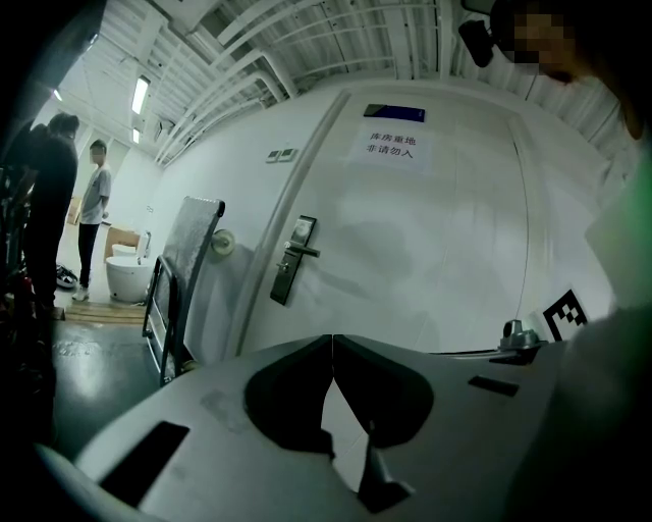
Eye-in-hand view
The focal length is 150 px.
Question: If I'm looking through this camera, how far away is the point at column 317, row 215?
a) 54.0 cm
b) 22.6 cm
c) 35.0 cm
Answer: a)

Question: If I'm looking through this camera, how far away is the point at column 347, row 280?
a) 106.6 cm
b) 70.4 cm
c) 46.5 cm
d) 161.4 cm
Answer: c)

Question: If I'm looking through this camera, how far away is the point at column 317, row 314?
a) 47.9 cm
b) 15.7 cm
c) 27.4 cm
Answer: a)

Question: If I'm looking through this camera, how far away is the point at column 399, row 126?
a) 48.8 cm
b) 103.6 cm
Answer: a)

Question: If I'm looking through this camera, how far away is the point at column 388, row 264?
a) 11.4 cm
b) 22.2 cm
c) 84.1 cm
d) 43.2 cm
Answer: d)

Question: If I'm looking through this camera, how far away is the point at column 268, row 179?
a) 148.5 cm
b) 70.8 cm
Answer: b)

